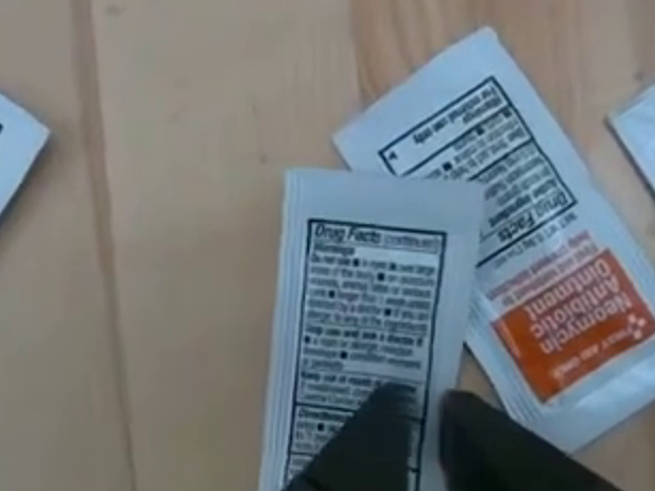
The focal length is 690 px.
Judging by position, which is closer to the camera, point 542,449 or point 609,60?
point 542,449

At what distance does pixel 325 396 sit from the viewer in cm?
11.5

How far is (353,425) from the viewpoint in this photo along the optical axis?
89mm

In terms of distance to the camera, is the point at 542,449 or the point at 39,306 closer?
the point at 542,449

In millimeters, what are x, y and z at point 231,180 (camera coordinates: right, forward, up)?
(-16, 119, 11)

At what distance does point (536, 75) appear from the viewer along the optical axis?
112 millimetres

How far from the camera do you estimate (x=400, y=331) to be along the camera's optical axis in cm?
11.2

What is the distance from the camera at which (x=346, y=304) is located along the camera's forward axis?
0.114 metres

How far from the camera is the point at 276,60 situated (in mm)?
119

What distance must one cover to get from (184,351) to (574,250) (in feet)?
0.218

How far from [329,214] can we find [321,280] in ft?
0.036

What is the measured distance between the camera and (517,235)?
11.0 centimetres

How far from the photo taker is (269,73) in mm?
119

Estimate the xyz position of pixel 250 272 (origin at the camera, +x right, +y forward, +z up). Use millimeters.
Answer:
(-13, 118, -5)

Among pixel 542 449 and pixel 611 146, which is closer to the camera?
pixel 542 449

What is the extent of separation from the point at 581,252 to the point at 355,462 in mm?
53

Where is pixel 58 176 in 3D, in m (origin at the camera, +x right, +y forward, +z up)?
(-0.046, 0.124, 0.012)

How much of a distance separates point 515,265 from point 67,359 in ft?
0.255

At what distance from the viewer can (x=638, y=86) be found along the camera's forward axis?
0.109m

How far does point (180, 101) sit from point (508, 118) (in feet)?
0.180

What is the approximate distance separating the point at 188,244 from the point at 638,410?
0.078 metres
